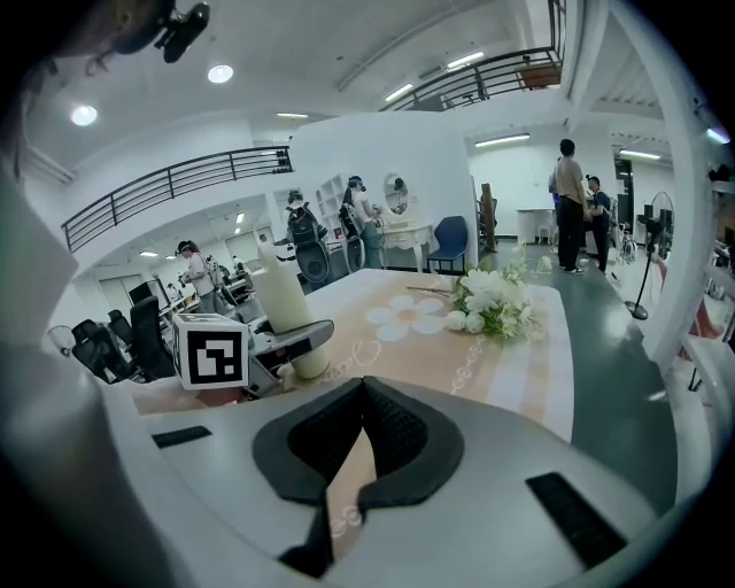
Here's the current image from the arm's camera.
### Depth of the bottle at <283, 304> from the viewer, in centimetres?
20.9 centimetres

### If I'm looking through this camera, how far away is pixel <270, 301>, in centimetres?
20.4 centimetres

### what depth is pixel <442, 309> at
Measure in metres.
0.349 metres

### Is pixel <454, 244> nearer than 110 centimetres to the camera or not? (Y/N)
N

